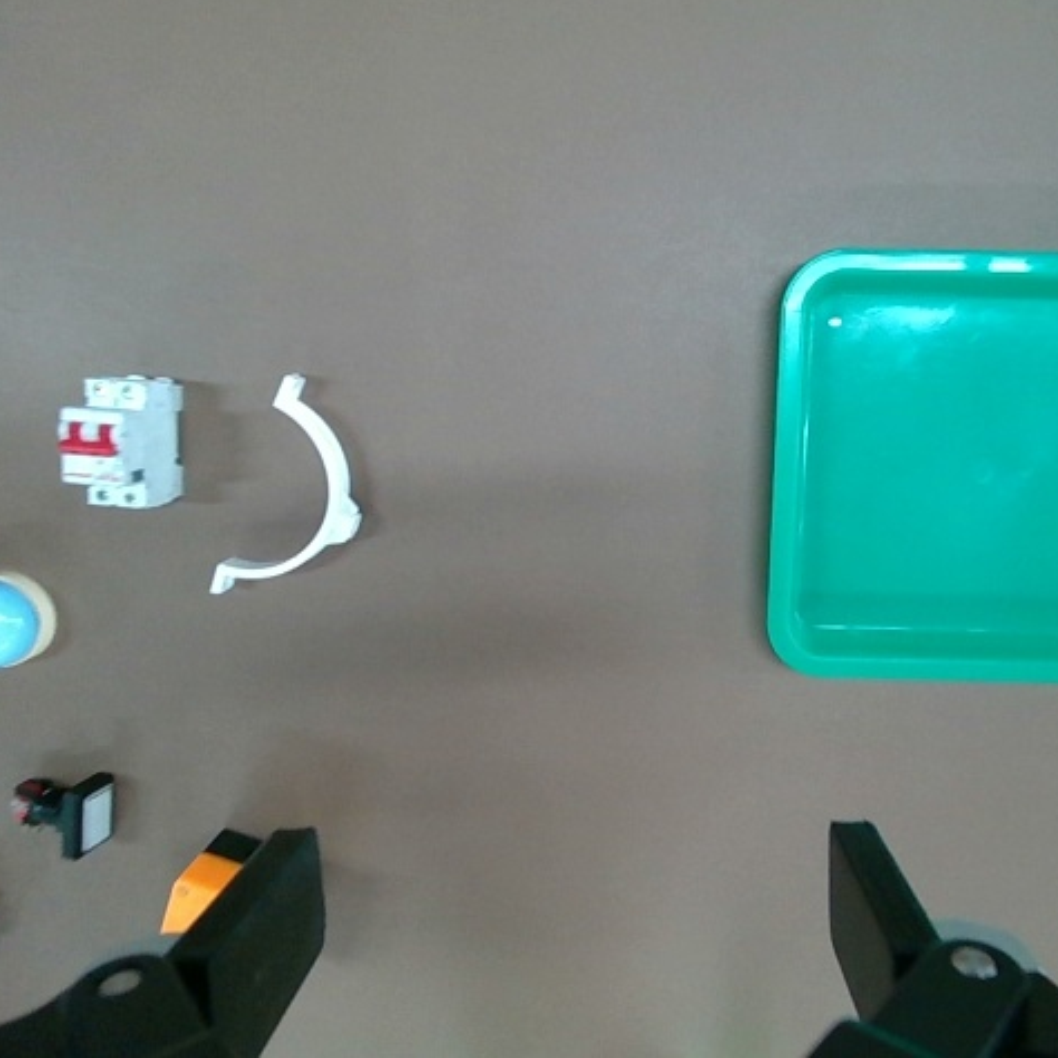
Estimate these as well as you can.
- For a two-finger grasp, how wide is the circuit breaker?
- 6.8 cm
- How far back from the lens is the circuit breaker?
- 49.9 cm
- Checking: how far is the green tray from my camera right now?
- 53.2 cm
